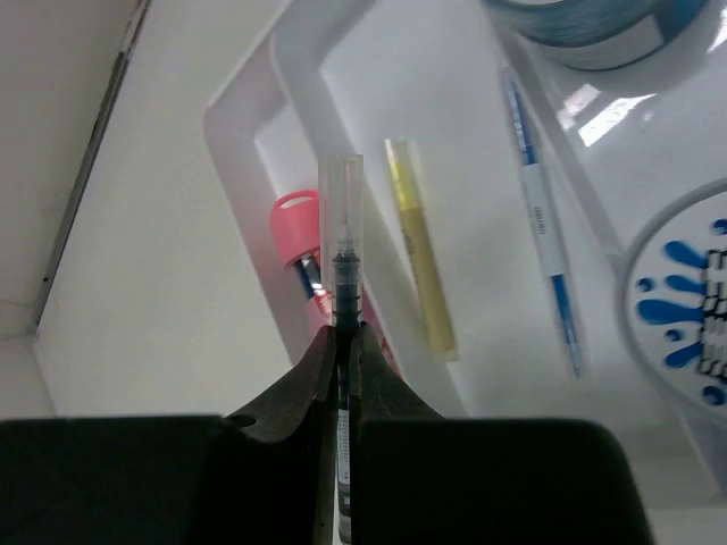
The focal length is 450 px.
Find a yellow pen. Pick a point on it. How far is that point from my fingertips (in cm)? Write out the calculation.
Where the fingertips would meet: pixel (349, 333), depth ≈ 14.9 cm
Yellow pen: pixel (440, 335), depth ≈ 23.2 cm
Forward = object depth - fingertip depth = 23.2 - 14.9 = 8.3 cm
Right of the fingertips ≈ 4.4 cm
Down from the fingertips ≈ 1.2 cm
Distance = sqrt(forward^2 + right^2 + down^2) = sqrt(8.3^2 + 4.4^2 + 1.2^2) = 9.5 cm
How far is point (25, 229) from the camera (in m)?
0.572
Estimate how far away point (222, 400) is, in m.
0.399
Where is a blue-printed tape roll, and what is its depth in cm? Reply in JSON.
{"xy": [588, 34], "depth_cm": 13.1}
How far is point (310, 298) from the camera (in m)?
0.247
